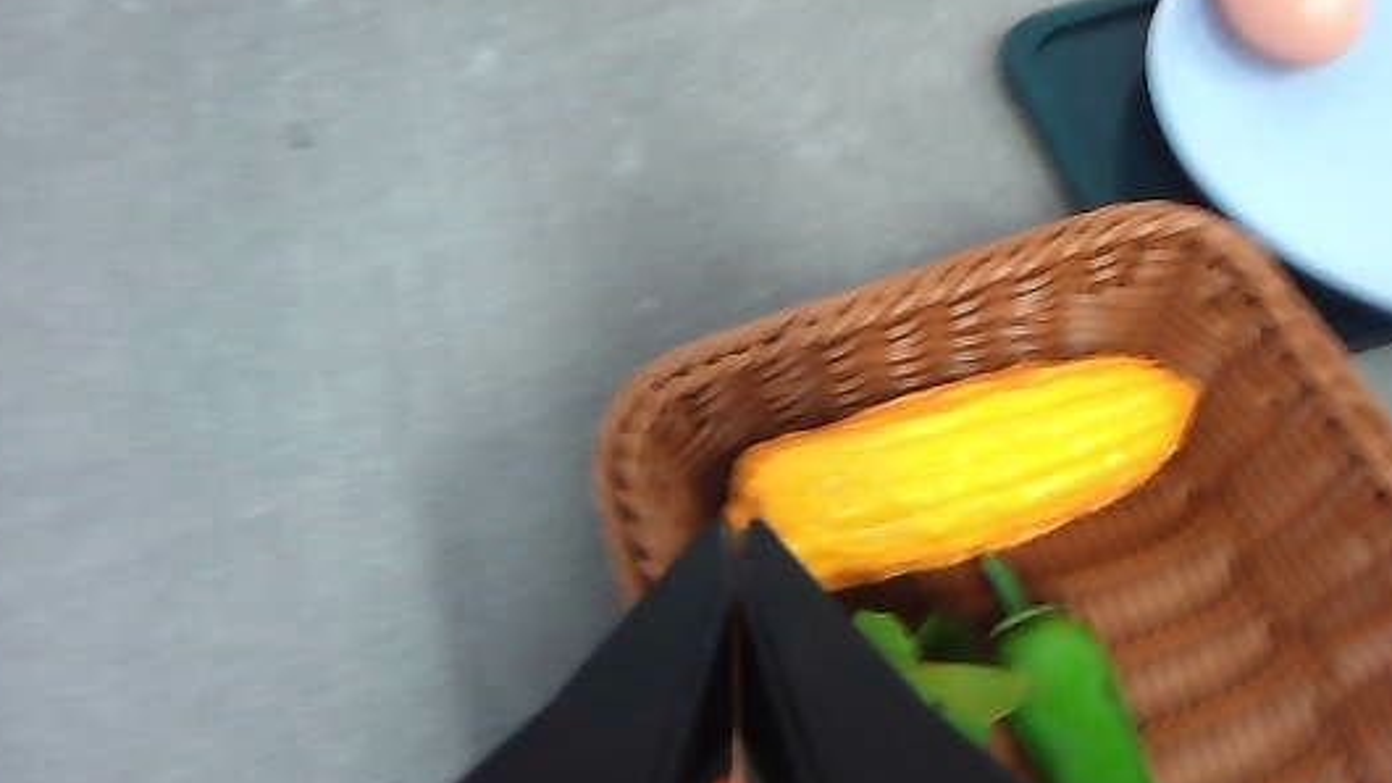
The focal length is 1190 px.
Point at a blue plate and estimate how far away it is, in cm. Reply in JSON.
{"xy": [1390, 166], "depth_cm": 42.8}
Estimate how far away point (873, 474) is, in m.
0.32
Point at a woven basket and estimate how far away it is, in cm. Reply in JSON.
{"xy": [1338, 673], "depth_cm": 31.7}
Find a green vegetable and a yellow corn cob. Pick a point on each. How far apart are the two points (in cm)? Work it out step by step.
Green vegetable: pixel (1075, 731), depth ≈ 29.3 cm
Yellow corn cob: pixel (965, 469), depth ≈ 31.8 cm
Difference across the image ≈ 6.4 cm
Depth difference = 31.8 - 29.3 = 2.5 cm
Total distance = sqrt(difference across the image^2 + depth difference^2) = sqrt(6.4^2 + 2.5^2) = 6.9 cm
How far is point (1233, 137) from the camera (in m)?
0.43
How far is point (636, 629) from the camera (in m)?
0.10
